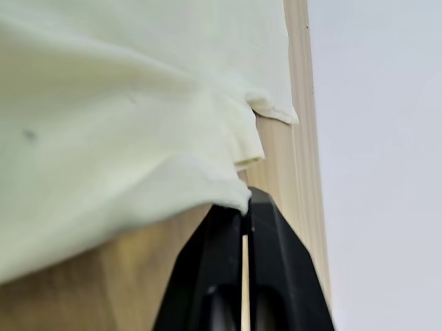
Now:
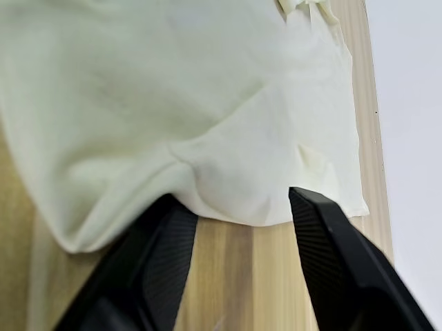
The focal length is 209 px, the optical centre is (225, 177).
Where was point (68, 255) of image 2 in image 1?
moved
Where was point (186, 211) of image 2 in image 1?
on the gripper
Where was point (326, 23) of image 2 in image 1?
out of view
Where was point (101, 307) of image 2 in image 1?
on the gripper
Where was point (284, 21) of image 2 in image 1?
out of view
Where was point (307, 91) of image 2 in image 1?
out of view
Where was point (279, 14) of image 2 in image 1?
out of view
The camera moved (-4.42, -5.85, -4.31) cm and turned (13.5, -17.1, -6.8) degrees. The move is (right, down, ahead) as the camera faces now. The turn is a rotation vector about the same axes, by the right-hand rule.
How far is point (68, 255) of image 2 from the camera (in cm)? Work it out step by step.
Match in image 1: it moved, so can't triangulate
Depth by eye ≈ 7.3 cm
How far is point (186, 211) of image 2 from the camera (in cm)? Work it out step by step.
Match in image 1: it moves with the camera, so can't triangulate
Depth by eye ≈ 7.4 cm
